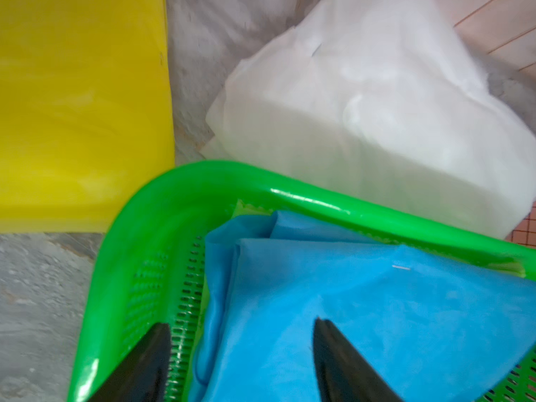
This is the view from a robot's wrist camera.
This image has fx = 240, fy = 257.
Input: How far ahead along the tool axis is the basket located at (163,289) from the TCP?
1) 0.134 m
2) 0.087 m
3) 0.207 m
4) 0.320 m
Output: 2
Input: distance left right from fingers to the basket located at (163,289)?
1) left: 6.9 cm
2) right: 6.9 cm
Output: 1
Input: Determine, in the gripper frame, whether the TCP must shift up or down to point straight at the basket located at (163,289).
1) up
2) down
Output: 2
